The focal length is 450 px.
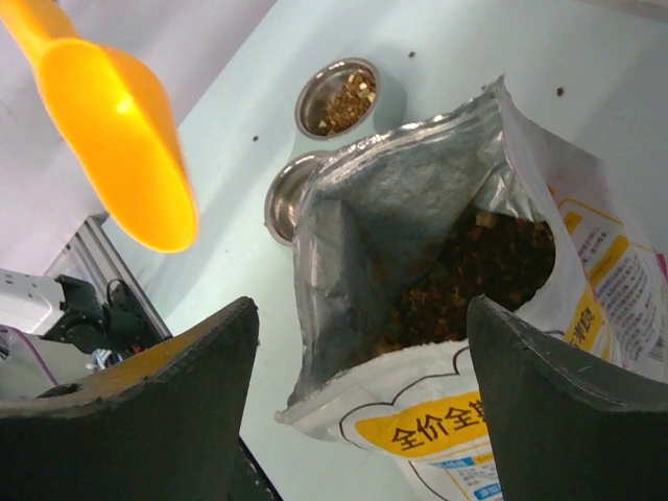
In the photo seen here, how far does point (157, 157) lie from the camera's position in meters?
0.21

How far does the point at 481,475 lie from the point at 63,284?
0.60m

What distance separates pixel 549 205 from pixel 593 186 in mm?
73

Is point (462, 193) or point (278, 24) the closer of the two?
point (462, 193)

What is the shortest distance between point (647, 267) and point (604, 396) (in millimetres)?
269

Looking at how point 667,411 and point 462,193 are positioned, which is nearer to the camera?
point 667,411

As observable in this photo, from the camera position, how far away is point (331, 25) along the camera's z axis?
2.473 feet

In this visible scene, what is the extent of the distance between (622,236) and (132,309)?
0.70m

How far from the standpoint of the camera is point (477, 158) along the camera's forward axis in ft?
0.89

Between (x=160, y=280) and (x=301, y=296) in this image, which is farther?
(x=160, y=280)

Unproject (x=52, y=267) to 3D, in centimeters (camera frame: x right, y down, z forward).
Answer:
(-55.6, 3.4, 92.1)

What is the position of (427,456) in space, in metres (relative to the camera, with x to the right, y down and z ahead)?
(0.053, 0.116, 0.249)

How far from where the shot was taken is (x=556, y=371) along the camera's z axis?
0.08 meters

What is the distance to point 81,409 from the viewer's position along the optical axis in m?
0.06

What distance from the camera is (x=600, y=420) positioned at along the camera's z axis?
6.2 cm

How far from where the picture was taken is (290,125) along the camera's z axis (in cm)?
72.1

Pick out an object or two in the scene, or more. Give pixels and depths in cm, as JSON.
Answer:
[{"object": "pet food", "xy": [480, 261], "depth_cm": 35.3}]

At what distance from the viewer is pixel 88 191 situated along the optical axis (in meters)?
0.89
